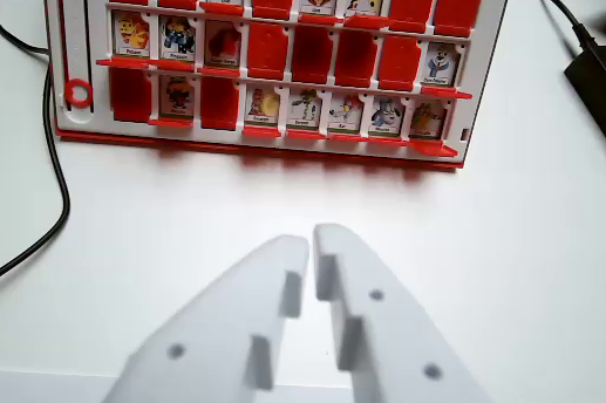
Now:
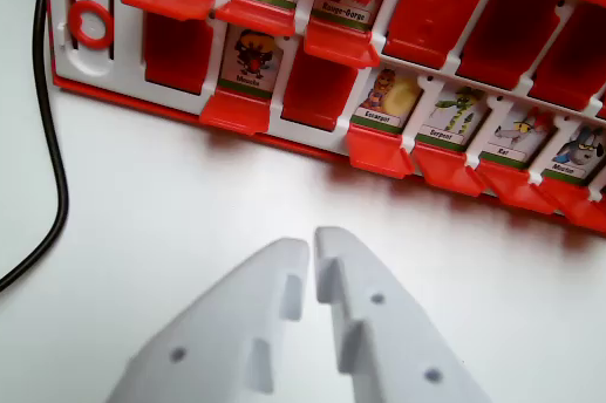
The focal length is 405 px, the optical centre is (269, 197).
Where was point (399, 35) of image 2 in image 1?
[253, 65]
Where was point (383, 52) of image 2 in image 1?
[248, 75]
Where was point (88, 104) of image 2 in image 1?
[78, 145]
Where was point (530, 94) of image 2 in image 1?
[336, 84]
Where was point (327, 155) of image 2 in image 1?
[235, 147]
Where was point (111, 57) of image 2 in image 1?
[92, 111]
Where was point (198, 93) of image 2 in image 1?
[148, 121]
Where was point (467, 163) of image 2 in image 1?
[320, 135]
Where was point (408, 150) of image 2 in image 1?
[283, 133]
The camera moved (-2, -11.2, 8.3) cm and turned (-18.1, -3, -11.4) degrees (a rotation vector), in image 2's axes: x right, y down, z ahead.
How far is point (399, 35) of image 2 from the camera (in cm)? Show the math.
Match in image 1: (253, 65)
Lens distortion: small
Without the rotation = (253, 65) rotated by (18.1, 3, 11.4) degrees = (319, -97)
Shift in y = -97 − 35 = -132 px
Pixels from centre = -97 − 197 = -294 px
Depth = (focal length × move down − pixels from centre × move ahead) ÷ shift = (405 × (-11.2) − (-294) × 8.3) ÷ (-132) = (-4536 − (-2440.2)) ÷ (-132) = -2095.8 ÷ (-132) = 15.9 cm
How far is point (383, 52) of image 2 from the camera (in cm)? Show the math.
Match in image 1: (248, 75)
Lens distortion: small
Without the rotation = (248, 75) rotated by (18.1, 3, 11.4) degrees = (310, -84)
Shift in y = -84 − 52 = -136 px
Pixels from centre = -84 − 197 = -281 px
Depth = (focal length × move down − pixels from centre × move ahead) ÷ shift = (405 × (-11.2) − (-281) × 8.3) ÷ (-136) = (-4536 − (-2332.3)) ÷ (-136) = -2203.7 ÷ (-136) = 16.2 cm
